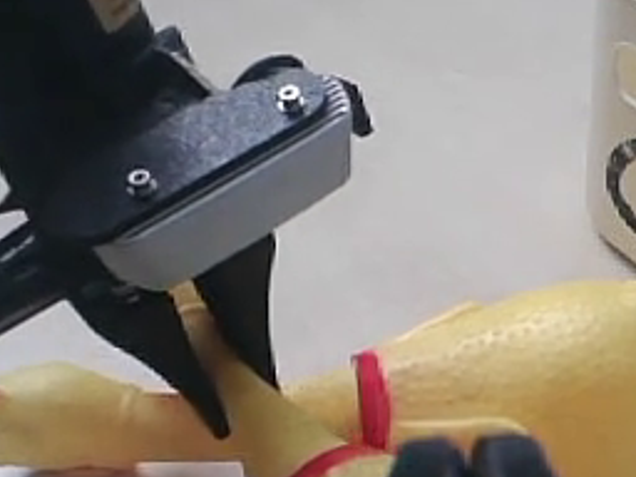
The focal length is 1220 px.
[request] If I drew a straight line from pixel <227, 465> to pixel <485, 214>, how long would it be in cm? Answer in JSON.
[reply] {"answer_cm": 20.5}
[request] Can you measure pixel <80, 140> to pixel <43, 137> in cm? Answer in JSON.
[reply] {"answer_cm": 1.0}
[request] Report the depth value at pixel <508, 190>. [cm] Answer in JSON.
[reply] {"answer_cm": 64.4}
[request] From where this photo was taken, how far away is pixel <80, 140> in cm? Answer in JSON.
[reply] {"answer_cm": 34.2}
